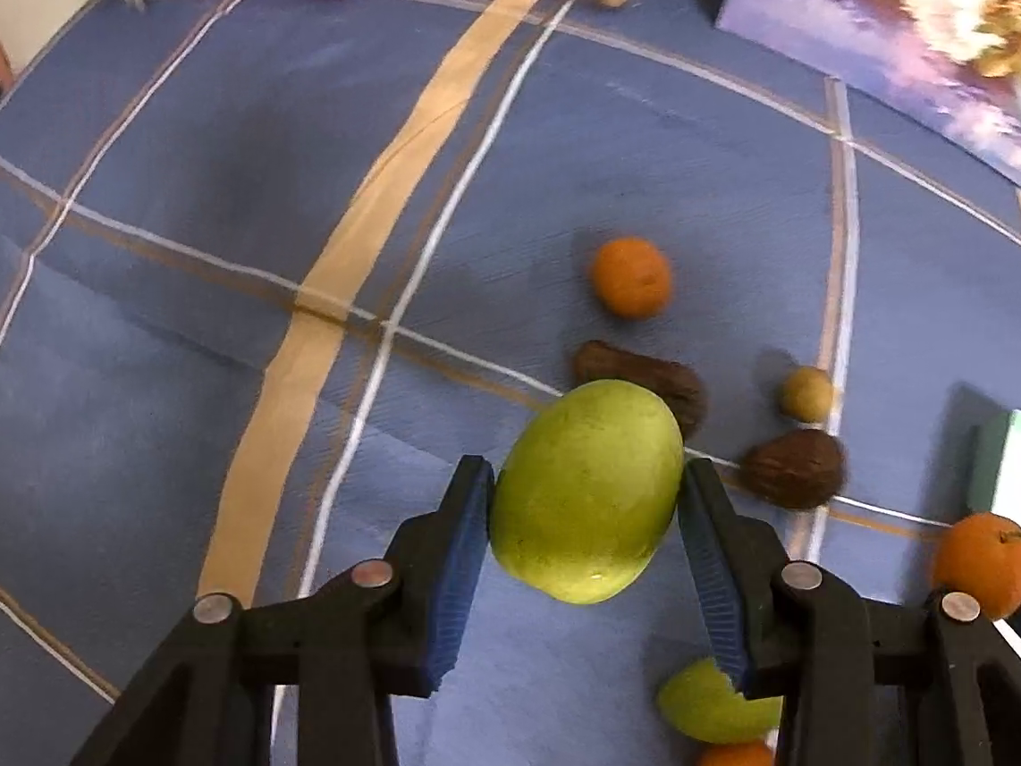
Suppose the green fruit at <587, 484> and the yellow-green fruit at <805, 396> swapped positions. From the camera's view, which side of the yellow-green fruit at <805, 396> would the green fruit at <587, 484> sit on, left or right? right
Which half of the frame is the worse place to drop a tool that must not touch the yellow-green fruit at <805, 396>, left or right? right
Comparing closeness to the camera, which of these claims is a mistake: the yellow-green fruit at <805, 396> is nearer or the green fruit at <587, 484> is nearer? the yellow-green fruit is nearer
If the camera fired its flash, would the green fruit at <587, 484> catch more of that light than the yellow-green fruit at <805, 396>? yes
